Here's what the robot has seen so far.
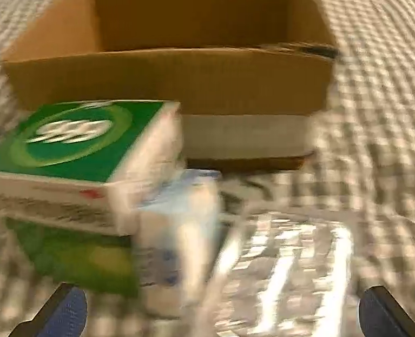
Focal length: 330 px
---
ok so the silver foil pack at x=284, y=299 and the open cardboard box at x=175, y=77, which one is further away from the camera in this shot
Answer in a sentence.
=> Checking the silver foil pack at x=284, y=299 against the open cardboard box at x=175, y=77, the farther from the camera turns out to be the open cardboard box.
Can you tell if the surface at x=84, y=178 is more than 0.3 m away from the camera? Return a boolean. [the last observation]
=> False
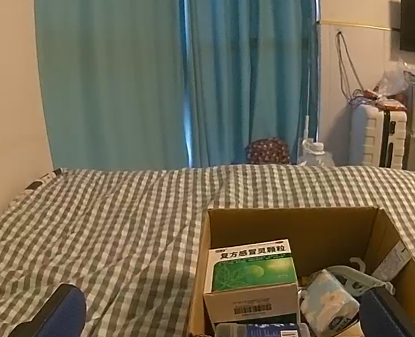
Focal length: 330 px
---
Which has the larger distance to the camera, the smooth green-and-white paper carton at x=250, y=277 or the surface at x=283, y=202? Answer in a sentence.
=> When the smooth green-and-white paper carton at x=250, y=277 and the surface at x=283, y=202 are compared by camera distance, the farther is the surface at x=283, y=202.
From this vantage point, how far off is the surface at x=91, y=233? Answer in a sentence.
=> The range from the camera to the surface at x=91, y=233 is 0.532 m.
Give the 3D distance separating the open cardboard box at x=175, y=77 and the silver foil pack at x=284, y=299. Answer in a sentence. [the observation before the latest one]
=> The direct distance between the open cardboard box at x=175, y=77 and the silver foil pack at x=284, y=299 works out to 0.132 m.
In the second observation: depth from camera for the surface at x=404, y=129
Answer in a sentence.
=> The surface at x=404, y=129 sits 1.709 m from the camera.
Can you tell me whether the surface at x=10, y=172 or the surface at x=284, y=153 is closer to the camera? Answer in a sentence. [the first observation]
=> When the surface at x=10, y=172 and the surface at x=284, y=153 are compared by distance to the camera, the closer is the surface at x=10, y=172.
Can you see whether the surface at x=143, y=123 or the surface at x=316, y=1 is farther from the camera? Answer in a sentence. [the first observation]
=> Of the surface at x=143, y=123 and the surface at x=316, y=1, the one with the larger depth is the surface at x=316, y=1.
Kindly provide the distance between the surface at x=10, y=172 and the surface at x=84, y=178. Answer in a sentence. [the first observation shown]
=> From the surface at x=10, y=172 to the surface at x=84, y=178 it is 0.043 m.
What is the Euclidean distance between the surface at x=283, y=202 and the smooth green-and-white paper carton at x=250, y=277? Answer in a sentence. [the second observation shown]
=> The smooth green-and-white paper carton at x=250, y=277 lies at a distance from the surface at x=283, y=202 of about 0.300 m.
